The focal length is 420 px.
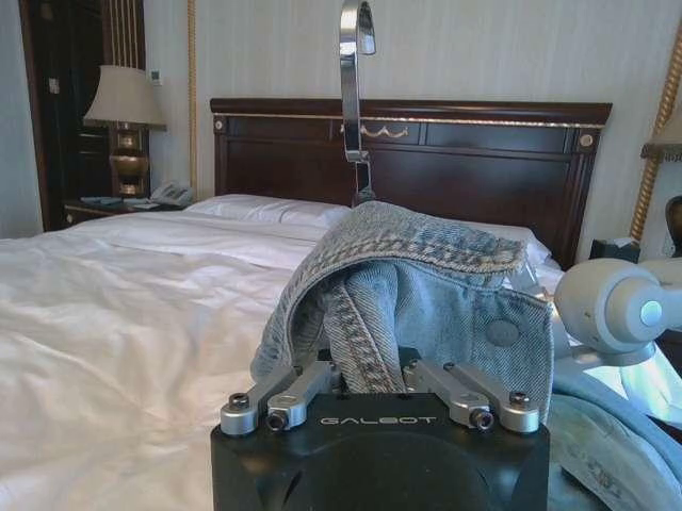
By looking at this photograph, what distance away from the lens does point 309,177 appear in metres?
2.247

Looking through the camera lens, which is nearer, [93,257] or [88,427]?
[88,427]

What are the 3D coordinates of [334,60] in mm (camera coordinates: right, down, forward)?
(-39, -1017, 2127)

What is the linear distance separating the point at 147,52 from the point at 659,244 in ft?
9.569

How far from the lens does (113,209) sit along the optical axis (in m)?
2.193

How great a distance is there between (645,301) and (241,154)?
7.458ft

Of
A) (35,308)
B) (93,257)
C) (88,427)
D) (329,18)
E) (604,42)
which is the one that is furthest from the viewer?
(329,18)

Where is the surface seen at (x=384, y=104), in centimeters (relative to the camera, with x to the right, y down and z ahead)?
(20.2, -74.2, 200.2)

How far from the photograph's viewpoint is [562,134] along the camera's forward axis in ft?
5.666

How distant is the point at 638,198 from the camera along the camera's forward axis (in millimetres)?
1681

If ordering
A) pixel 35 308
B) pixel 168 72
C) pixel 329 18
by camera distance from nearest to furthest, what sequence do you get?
pixel 35 308
pixel 329 18
pixel 168 72

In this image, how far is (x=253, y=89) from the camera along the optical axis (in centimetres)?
233.3

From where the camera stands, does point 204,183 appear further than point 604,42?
Yes

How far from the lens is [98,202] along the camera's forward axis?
2282mm

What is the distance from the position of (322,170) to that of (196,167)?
895mm

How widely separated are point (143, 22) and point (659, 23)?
2.666 m

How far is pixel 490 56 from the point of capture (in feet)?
5.944

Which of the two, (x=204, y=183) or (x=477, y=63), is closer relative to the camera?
(x=477, y=63)

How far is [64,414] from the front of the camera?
19.51 inches

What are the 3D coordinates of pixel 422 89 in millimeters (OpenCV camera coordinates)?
(377, -797, 1958)

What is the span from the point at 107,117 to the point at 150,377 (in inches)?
87.06

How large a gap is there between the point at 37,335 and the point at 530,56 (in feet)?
6.353

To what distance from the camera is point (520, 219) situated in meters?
1.869
